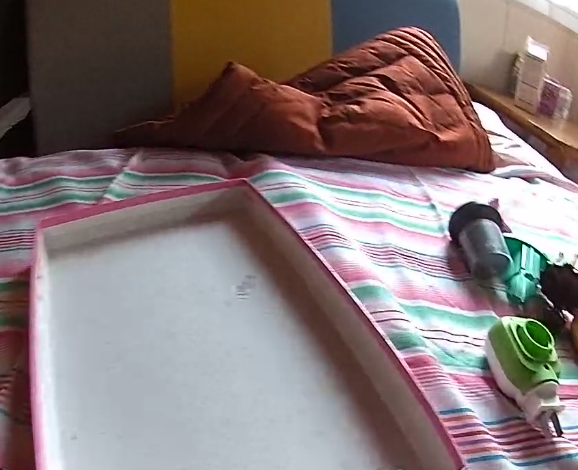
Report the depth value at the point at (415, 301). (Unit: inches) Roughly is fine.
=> 12in
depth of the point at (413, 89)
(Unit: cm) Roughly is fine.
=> 63cm
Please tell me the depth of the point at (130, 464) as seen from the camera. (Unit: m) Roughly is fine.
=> 0.17m
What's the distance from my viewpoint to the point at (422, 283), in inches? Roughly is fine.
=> 13in
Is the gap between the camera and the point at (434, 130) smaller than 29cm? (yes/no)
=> no
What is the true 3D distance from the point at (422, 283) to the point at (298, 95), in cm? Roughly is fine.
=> 29cm
